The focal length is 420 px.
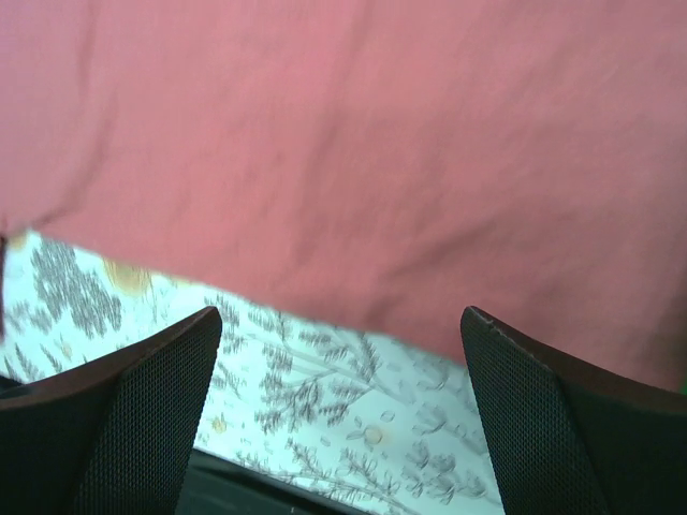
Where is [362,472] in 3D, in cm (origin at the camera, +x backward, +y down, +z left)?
(-21.5, 10.8, -0.9)

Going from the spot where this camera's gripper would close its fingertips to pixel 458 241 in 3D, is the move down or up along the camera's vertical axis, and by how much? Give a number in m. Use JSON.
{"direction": "up", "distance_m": 0.028}

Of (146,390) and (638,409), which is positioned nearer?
(638,409)

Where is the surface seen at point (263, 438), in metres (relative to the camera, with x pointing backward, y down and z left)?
(-0.235, 0.099, 0.045)

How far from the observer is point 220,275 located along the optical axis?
227mm

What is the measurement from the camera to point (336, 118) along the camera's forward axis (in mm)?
189

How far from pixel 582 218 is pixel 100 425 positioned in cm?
16.6

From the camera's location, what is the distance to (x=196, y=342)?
125mm

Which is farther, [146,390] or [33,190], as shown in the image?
[33,190]

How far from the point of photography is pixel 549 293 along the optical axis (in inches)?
6.63

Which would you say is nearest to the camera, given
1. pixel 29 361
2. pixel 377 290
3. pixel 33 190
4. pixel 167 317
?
pixel 377 290

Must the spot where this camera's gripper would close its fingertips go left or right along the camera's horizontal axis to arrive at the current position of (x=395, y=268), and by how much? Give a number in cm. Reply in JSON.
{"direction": "right", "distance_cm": 2.5}

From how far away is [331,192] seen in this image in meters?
0.196

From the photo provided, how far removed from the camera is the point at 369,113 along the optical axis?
0.183 meters

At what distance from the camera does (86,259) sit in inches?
10.40

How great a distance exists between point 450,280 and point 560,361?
3.53 inches

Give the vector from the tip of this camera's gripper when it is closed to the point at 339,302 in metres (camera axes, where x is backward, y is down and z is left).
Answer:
(-0.054, 0.000, 0.001)

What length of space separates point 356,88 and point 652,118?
11.2cm

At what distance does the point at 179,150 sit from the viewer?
8.79 inches

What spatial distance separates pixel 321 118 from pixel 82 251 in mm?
181

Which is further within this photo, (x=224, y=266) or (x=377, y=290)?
(x=224, y=266)

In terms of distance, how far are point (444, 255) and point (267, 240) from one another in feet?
0.288

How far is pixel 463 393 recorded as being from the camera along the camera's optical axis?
189 millimetres

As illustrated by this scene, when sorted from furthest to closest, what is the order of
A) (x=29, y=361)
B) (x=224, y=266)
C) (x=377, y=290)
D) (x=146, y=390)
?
(x=29, y=361) > (x=224, y=266) > (x=377, y=290) > (x=146, y=390)

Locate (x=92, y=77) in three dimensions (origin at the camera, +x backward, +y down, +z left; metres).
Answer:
(-0.237, -0.105, 0.143)

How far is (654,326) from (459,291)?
7.2 cm

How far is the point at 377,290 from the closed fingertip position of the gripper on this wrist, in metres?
0.050
